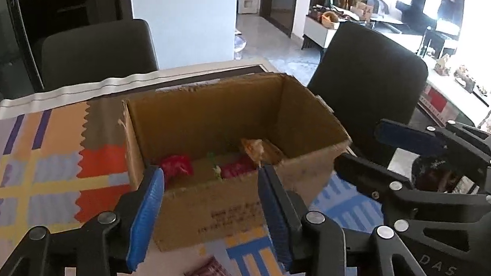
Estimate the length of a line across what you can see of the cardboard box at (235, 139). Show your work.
Physical size ≈ 19.9 cm
Endpoints: (223, 80), (253, 227)
Size in the image = √((253 - 223)² + (227 - 80)²) = 150 px
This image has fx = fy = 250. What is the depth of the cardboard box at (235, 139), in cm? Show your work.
Distance from the camera = focal length · physical size / size in the image = 250 · 19.9 / 150 = 33.2 cm
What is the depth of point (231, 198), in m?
0.224
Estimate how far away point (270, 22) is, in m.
3.248
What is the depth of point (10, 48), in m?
1.189
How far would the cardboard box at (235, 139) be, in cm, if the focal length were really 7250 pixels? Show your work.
Distance from the camera = focal length · physical size / size in the image = 7250 · 19.9 / 150 = 961.8 cm
